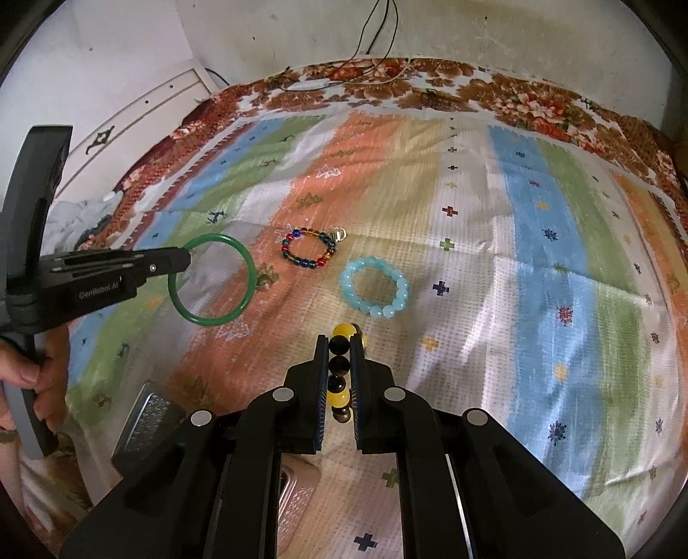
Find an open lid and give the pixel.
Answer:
[146, 422]

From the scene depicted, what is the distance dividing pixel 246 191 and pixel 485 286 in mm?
373

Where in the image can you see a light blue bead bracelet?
(374,293)

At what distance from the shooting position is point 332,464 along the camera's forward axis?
0.545 ft

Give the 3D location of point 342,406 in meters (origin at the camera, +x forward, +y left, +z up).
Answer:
(0.116, 0.000, -0.059)

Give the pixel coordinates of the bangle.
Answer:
(247, 258)

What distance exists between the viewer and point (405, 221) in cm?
29.9

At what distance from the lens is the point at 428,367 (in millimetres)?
202

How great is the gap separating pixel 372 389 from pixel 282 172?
41.6cm

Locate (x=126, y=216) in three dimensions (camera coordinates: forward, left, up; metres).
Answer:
(0.471, 0.531, 0.160)

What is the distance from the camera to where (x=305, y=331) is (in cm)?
23.9

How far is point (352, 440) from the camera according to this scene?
0.176 m

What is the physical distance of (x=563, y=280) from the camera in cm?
21.6

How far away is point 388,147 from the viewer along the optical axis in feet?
1.360

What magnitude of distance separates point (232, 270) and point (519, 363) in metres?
0.320

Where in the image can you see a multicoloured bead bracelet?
(308, 247)

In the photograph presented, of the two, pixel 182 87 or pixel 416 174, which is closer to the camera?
pixel 416 174

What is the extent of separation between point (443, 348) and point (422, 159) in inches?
12.12

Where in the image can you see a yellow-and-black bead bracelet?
(342, 333)

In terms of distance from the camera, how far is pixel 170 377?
220 mm

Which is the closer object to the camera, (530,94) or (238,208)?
(238,208)

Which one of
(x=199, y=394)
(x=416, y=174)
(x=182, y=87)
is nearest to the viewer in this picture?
(x=199, y=394)
